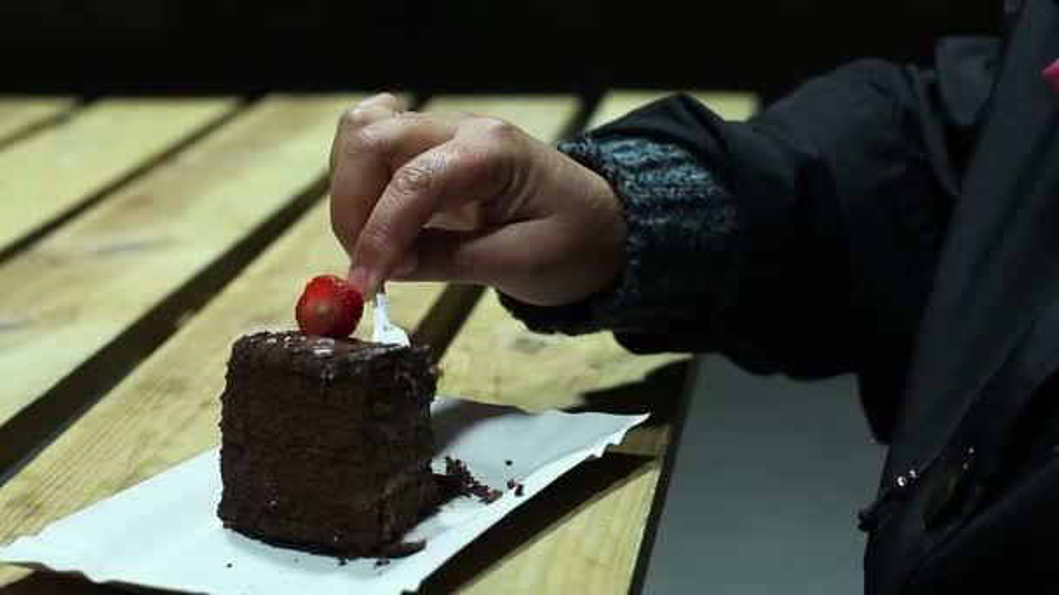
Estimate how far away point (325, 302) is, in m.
0.719
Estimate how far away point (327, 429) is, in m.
0.702
